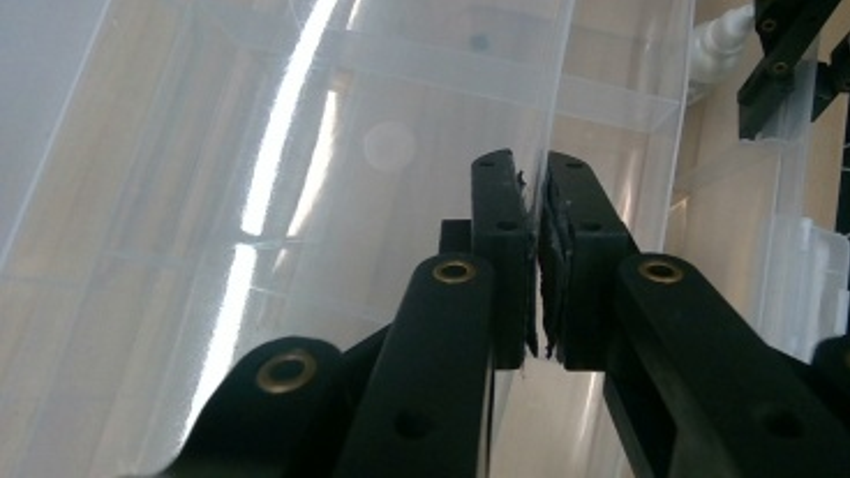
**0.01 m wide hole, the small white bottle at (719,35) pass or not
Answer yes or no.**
no

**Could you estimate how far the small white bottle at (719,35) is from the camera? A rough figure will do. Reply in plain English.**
Roughly 0.25 m.

